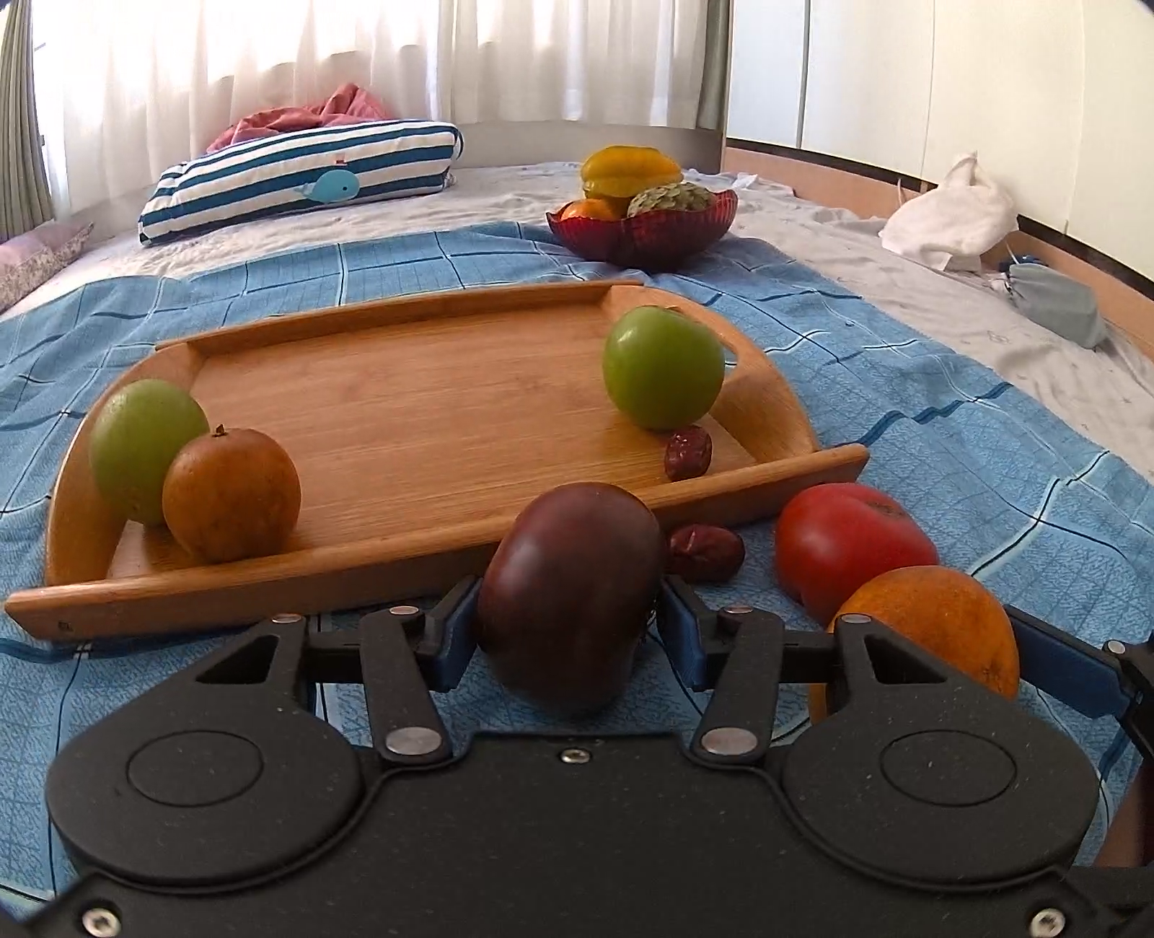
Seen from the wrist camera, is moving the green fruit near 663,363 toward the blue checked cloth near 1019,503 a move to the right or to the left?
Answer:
right
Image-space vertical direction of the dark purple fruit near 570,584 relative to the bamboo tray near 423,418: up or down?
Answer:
down
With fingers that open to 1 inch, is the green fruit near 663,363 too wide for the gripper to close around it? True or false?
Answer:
True.
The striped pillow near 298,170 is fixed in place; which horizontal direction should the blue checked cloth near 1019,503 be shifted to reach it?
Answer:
left
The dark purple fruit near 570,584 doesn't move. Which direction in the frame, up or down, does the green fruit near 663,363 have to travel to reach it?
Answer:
down
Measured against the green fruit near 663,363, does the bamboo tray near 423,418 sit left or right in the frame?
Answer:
left
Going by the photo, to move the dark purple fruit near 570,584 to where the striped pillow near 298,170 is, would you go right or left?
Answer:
left
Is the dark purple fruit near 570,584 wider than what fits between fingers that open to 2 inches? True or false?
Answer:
False.
